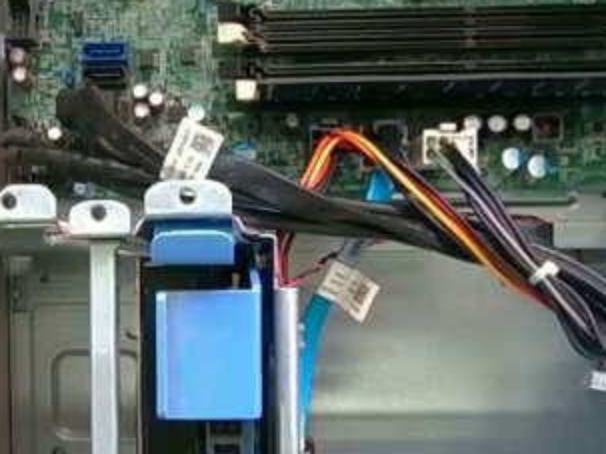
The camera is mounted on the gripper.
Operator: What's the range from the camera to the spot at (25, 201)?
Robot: 15.3 centimeters.
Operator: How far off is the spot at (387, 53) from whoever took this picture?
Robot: 30.1 centimeters.
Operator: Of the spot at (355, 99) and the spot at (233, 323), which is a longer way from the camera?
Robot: The spot at (355, 99).
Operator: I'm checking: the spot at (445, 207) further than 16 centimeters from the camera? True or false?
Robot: True.
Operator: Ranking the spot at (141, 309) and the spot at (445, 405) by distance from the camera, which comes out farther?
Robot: The spot at (445, 405).
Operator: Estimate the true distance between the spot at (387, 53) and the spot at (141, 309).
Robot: 17.3 centimeters.
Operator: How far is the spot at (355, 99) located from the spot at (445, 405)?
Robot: 12.5 centimeters.
